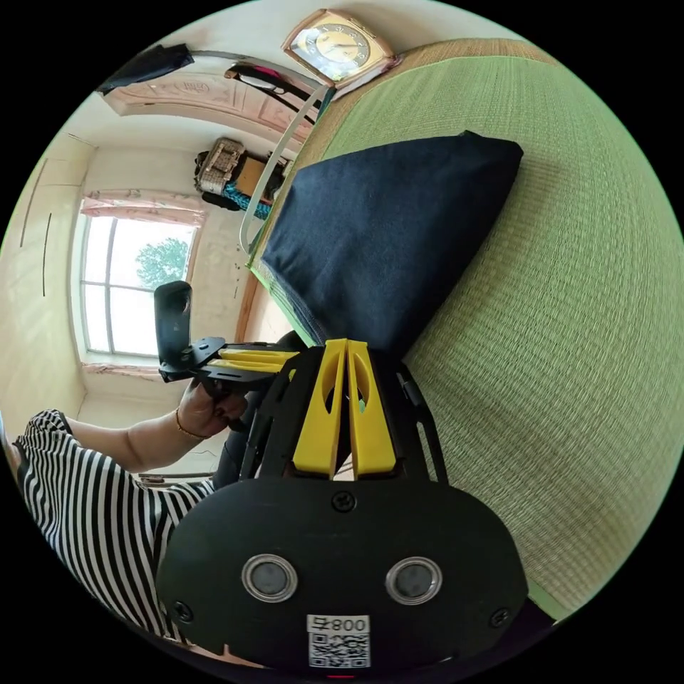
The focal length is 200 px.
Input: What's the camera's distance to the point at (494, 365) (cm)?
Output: 12.6 cm
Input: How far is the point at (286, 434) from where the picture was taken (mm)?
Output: 67 mm
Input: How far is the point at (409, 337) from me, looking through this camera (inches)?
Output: 6.9 in
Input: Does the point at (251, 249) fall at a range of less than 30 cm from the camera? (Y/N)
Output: N
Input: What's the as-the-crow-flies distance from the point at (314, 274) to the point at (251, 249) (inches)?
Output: 21.1 in
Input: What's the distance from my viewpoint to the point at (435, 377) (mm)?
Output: 161 mm
